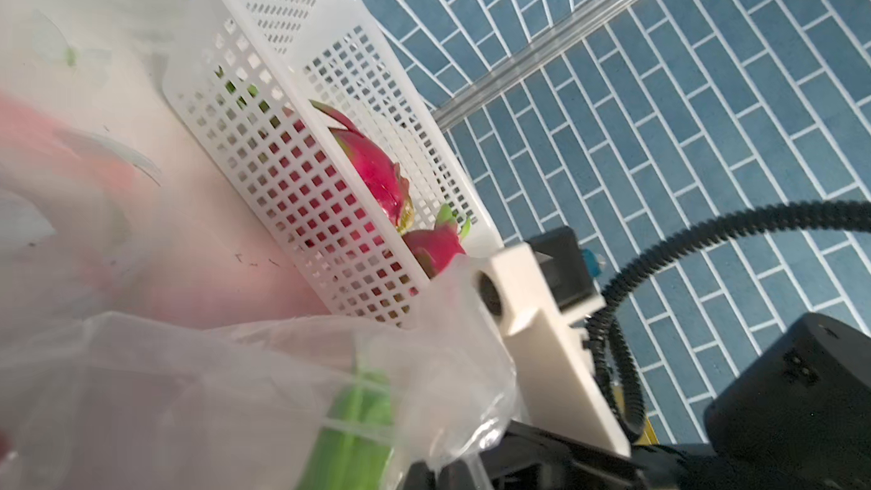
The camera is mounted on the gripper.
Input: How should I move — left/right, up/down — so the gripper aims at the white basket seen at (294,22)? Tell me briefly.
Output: Move the gripper 139 mm left and 72 mm up.
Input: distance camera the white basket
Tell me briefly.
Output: Looks like 409 mm.
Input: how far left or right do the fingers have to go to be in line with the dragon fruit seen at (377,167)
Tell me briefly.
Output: It comes to 44 mm left.
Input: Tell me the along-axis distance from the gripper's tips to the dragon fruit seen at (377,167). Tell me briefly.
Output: I'd say 232 mm.
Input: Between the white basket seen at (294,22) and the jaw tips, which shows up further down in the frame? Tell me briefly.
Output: The jaw tips are further down in the frame.
